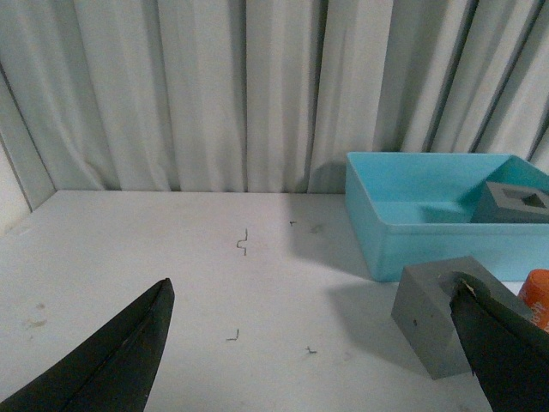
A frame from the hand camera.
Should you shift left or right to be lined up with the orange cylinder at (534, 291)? Right.
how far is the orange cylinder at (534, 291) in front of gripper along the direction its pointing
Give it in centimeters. About 19.4 cm.
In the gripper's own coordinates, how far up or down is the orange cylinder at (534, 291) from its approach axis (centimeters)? Down 18.7 cm.
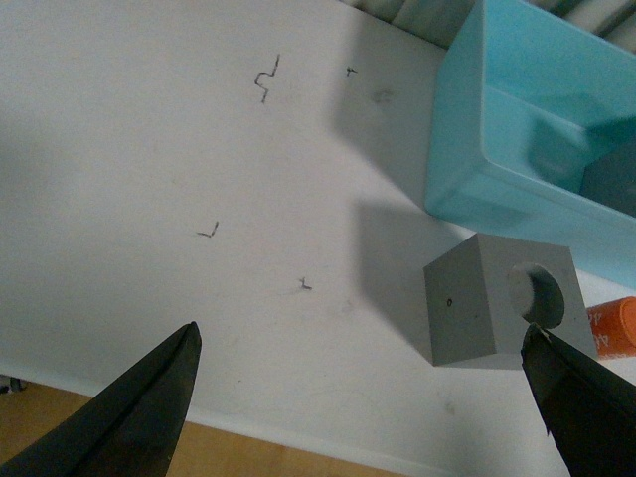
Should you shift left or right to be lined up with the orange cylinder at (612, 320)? Right.
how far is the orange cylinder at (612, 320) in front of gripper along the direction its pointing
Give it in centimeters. About 16.2 cm.
